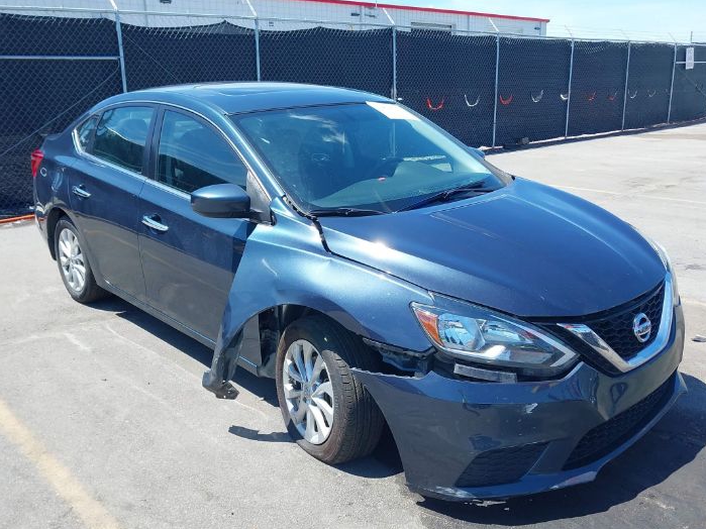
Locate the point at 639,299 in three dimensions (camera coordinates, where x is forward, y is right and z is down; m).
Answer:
(3.16, 1.22, 0.15)

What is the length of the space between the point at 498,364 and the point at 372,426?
0.71 meters

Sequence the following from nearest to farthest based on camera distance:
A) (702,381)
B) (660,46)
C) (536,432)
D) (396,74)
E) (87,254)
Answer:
(536,432)
(702,381)
(87,254)
(396,74)
(660,46)

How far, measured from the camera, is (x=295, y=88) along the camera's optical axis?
4.66m

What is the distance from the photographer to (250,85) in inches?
188

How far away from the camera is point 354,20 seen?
81.4 ft

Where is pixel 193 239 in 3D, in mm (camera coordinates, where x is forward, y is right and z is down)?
(4016, -869, -134)

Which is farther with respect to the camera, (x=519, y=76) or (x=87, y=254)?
(x=519, y=76)

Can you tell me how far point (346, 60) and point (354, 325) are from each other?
10.9m

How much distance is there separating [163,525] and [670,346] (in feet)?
7.57

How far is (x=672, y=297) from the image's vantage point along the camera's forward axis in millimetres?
3443

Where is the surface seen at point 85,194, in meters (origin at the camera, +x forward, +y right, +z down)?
(5.10, -1.85, -0.48)

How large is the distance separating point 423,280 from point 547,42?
15402 millimetres

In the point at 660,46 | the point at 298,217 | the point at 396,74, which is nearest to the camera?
the point at 298,217

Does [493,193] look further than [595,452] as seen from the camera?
Yes

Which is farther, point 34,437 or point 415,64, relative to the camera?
point 415,64

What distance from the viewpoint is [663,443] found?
355 centimetres

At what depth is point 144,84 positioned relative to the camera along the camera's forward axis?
35.2 feet

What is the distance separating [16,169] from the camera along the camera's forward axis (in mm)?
9767

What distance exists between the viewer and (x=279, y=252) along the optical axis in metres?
3.44

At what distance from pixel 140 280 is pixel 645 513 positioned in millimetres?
3169

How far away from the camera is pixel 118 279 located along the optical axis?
4982 millimetres

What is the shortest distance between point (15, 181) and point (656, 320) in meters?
8.85
